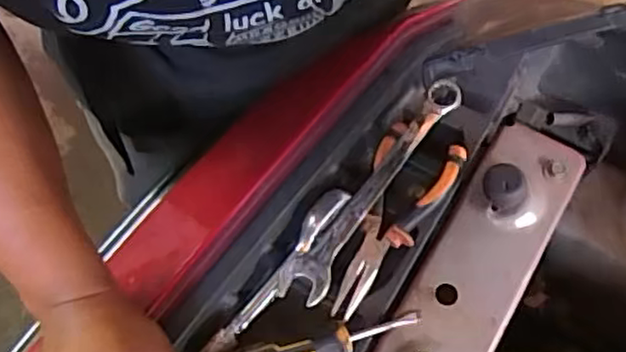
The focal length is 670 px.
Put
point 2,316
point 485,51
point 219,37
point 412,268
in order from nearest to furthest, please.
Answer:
point 219,37 → point 412,268 → point 485,51 → point 2,316

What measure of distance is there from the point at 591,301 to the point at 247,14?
0.46 m

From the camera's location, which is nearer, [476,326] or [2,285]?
[476,326]

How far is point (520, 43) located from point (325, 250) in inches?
9.19

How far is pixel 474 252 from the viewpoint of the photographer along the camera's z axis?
0.48 m

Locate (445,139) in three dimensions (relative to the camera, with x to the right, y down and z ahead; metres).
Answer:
(0.103, -0.028, 0.519)

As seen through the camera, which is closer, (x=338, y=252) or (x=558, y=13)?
(x=338, y=252)

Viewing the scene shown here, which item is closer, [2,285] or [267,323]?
[267,323]

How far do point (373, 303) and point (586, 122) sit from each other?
266 mm

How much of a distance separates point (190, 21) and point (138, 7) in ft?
0.12

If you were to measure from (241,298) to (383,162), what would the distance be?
0.470ft

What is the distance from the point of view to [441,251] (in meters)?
0.48

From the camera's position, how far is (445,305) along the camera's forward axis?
46.4 cm

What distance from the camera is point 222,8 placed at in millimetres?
394

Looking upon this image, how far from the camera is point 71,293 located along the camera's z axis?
15.90 inches

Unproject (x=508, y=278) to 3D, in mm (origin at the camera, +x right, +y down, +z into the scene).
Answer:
(138, 73, 473)

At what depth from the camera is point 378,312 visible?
46.7 centimetres

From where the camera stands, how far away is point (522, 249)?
0.48 meters

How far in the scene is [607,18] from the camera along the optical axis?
0.52 m

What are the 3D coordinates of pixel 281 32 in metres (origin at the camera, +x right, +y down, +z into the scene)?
(-0.022, -0.098, 0.459)

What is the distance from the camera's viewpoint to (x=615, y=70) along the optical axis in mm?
566

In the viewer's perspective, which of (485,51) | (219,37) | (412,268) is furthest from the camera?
(485,51)

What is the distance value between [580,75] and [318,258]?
0.30 meters
